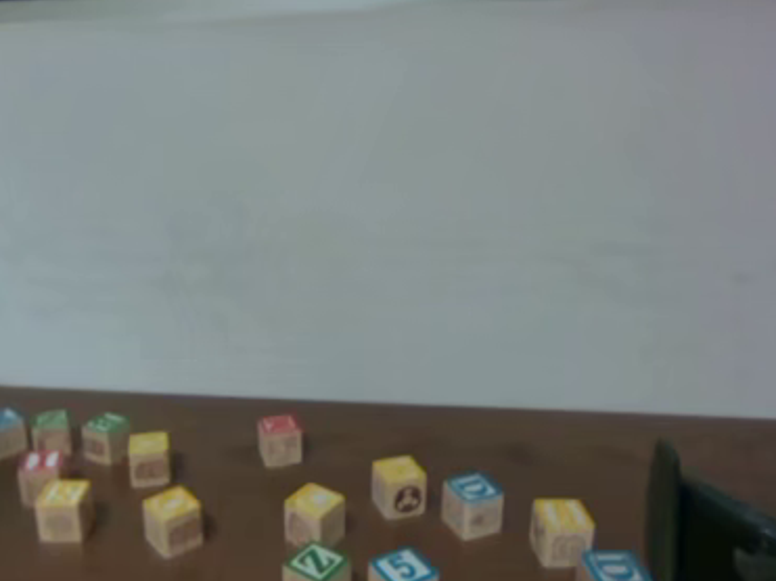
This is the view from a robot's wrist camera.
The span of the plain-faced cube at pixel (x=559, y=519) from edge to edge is 3.8 centimetres.
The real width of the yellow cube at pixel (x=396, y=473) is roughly 3.7 centimetres.
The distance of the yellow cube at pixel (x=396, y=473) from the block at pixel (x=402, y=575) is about 10.8 centimetres.
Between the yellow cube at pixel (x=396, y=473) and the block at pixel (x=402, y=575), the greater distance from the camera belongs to the yellow cube.
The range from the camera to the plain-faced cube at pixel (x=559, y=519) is 43.1 centimetres.
